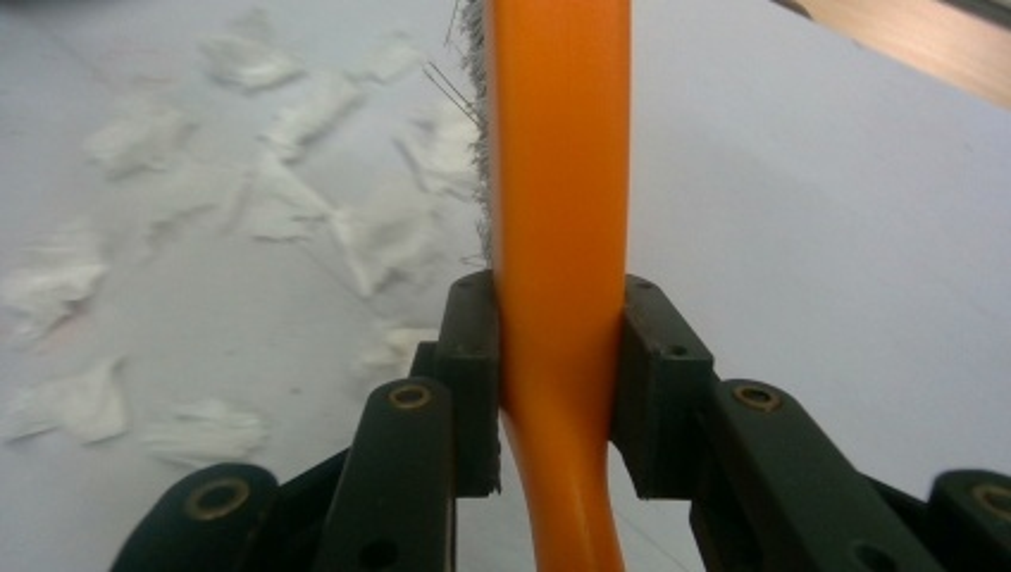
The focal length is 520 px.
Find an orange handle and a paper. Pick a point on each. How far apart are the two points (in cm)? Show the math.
Orange handle: pixel (556, 41), depth ≈ 7.8 cm
Paper: pixel (208, 434), depth ≈ 20.5 cm
Difference in the image plane ≈ 15.8 cm
Depth difference = 20.5 - 7.8 = 12.7 cm
Straight-line distance = sqrt(difference in the image plane^2 + depth difference^2) = sqrt(15.8^2 + 12.7^2) = 20.3 cm
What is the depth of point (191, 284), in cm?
23.6
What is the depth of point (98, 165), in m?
0.26
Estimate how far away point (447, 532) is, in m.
0.05
